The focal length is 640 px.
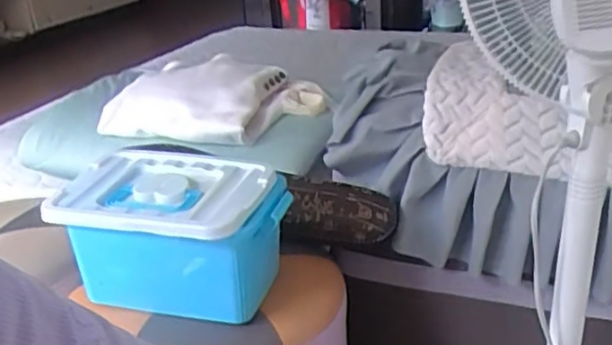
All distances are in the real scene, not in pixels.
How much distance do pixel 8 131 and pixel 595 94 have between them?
1068 millimetres

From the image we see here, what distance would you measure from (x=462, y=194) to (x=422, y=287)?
0.602 ft

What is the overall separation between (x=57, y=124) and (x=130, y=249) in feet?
1.83

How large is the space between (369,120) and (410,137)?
2.43 inches

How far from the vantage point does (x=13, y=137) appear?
4.101 feet

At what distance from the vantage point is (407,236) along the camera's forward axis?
0.92m

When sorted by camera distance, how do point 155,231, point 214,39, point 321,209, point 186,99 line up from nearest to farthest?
point 155,231
point 321,209
point 186,99
point 214,39

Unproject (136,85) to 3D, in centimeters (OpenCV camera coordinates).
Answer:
(-29.8, -15.3, 112.3)

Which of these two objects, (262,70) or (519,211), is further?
(262,70)

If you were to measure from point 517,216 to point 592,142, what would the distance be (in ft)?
0.75

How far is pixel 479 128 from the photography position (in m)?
0.83

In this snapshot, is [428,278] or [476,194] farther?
[428,278]

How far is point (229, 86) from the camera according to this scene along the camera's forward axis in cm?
109.4

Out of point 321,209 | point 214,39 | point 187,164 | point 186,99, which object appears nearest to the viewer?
point 187,164

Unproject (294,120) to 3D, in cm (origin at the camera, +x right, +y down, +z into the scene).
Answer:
(-1.9, -8.7, 107.9)

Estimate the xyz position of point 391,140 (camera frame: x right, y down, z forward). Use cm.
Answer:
(11.9, -4.4, 88.3)

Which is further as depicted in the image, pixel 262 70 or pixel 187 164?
pixel 262 70

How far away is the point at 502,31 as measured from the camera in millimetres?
750

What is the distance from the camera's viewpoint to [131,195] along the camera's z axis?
747mm

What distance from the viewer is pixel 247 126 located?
1.04 metres

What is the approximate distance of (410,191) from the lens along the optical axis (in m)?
0.90

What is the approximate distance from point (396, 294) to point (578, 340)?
30.7cm

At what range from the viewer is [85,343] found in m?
0.26
